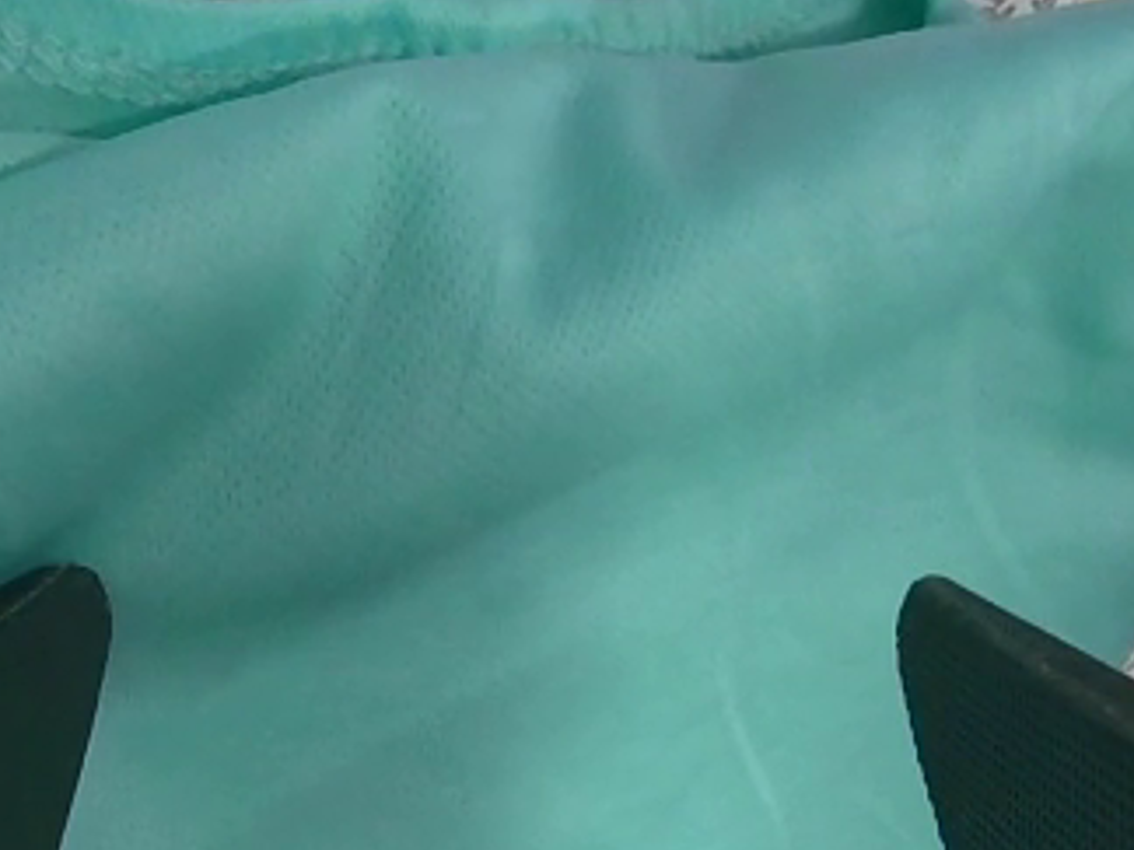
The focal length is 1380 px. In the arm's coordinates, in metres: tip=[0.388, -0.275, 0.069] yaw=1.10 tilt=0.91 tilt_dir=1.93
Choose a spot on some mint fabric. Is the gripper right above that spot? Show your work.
Mint fabric: at (505, 379)
Spot straight below the gripper: (388, 557)
Offset right in the image ≈ 0.009 m
Offset up in the image ≈ 0.022 m
Image right, in the arm's axes = (cos(yaw), sin(yaw)) = (cos(1.10), sin(1.10)) = (0.454, 0.891)
Image up, in the arm's axes = (-sin(yaw), cos(yaw)) = (-0.891, 0.454)
Move = offset right × image right + offset up × image up = 0.009 × (0.454, 0.891) + 0.022 × (-0.891, 0.454) = (-0.016, 0.018) m
New position = tip + move = (0.388, -0.275) + (-0.016, 0.018) = (0.372, -0.257) m
Length of the move = √((-0.016)² + 0.018²) = 0.024 m
Lined up (within 0.02 m)? 0.024 ≥ 0.02, so no
